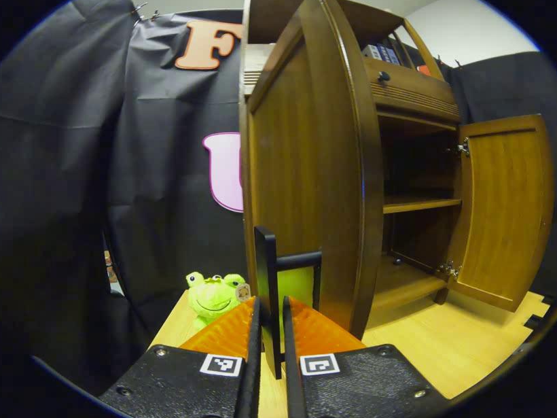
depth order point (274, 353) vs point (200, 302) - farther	Point (200, 302)
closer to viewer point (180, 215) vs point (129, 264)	Point (129, 264)
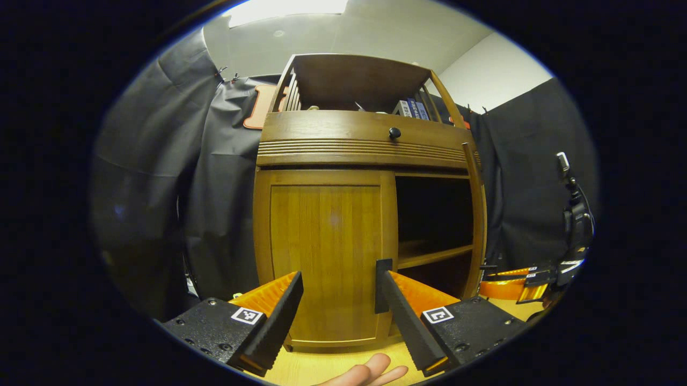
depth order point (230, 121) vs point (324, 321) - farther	Point (230, 121)
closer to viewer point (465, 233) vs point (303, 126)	Point (303, 126)
